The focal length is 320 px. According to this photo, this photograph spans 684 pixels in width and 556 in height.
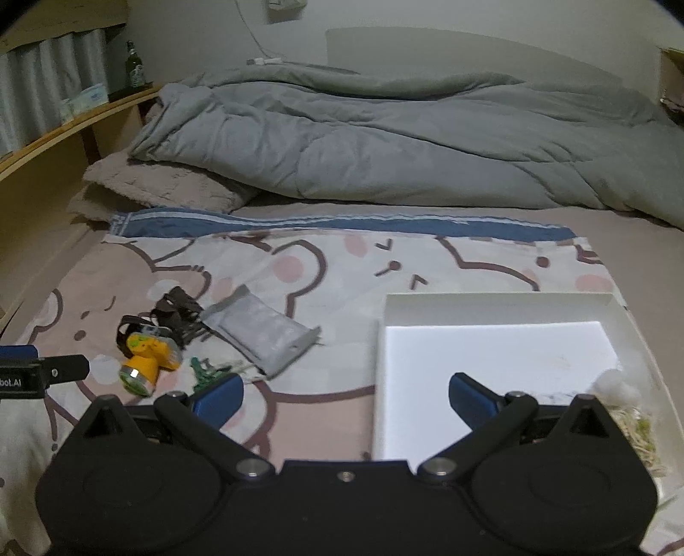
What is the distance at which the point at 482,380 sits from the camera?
0.306 metres

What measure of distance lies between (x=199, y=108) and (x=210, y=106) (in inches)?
1.31

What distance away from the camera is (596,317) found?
1.103ft

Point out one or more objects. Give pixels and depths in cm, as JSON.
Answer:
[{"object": "white fluffy ball", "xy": [616, 383], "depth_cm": 23.5}, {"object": "white tray", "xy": [492, 302], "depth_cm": 34.4}, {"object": "green bottle", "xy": [135, 69], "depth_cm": 78.0}, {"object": "grey pouch", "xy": [261, 334], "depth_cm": 35.6}]

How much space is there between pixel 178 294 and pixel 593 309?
56.1cm

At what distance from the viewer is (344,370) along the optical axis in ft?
1.097

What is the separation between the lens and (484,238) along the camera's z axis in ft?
1.549

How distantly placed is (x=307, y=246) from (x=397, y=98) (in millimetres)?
601

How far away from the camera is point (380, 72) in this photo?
882 millimetres

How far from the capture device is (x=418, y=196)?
0.606 metres

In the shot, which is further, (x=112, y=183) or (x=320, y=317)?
(x=112, y=183)

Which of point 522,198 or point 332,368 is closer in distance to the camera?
point 332,368

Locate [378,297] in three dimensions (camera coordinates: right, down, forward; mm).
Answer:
(37, 0, 405)

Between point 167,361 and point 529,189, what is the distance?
720 mm

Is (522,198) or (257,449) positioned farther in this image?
(522,198)

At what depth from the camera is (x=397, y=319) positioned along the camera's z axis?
14.41 inches

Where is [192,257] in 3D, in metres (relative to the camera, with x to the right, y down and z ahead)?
(-0.271, -0.068, 0.501)

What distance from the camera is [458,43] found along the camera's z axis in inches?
30.15
